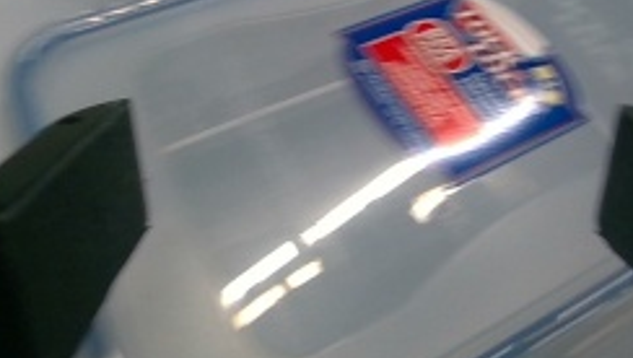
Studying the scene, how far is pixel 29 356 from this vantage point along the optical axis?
7.1 cm

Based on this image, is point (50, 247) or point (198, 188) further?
point (198, 188)

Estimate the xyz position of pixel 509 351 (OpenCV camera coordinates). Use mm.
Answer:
(59, 53, 174)

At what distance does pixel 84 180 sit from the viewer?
81 mm

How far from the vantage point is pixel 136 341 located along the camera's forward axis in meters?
0.169

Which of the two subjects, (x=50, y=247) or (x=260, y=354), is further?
(x=260, y=354)

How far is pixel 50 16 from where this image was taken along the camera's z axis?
0.230 m

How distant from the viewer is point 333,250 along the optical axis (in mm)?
186

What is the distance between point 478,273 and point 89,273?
134mm

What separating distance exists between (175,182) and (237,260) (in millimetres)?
36

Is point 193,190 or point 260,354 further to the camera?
point 193,190

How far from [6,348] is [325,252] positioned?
0.123m

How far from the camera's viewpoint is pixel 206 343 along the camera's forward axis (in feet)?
0.559

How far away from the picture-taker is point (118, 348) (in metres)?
0.168

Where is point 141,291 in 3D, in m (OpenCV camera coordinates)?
(-0.054, 0.034, 0.177)

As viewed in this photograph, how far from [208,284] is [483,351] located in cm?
8.7

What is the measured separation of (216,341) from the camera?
17.1 centimetres
